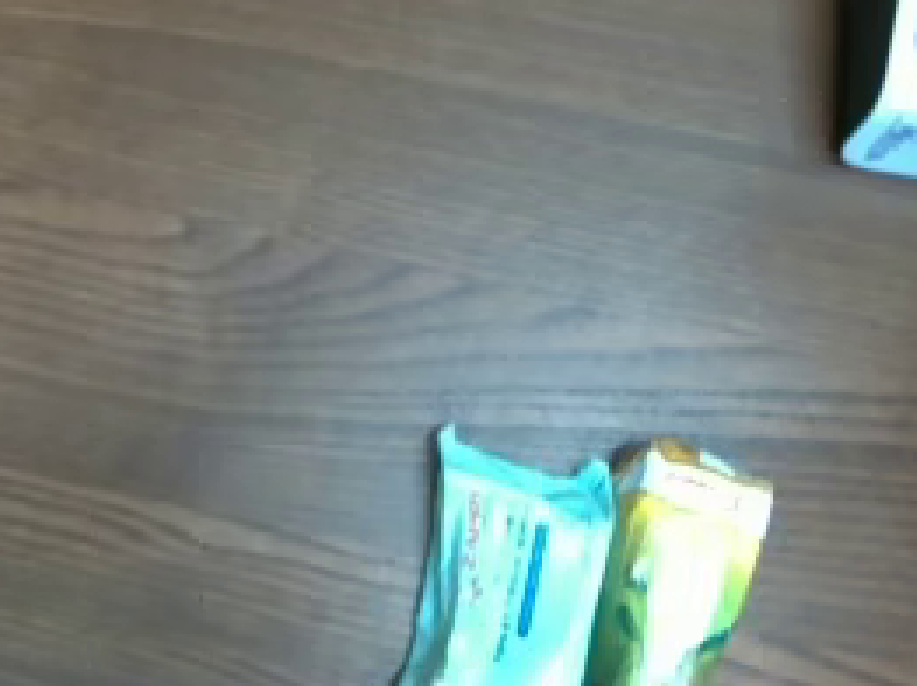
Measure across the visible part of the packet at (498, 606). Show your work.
Physical size ≈ 6.4 cm
Endpoints: (426, 588), (589, 629)
Size in the image = √((589 - 426)² + (629 - 588)²) = 168 px
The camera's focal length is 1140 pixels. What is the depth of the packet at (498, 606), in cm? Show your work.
Depth = focal length × physical size / size in the image = 1140 × 6.4 / 168 = 43.4 cm
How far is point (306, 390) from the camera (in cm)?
49.3
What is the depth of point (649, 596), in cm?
42.4
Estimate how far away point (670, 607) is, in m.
0.422
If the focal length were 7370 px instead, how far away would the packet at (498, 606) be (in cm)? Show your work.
Depth = focal length × physical size / size in the image = 7370 × 6.4 / 168 = 280.8 cm
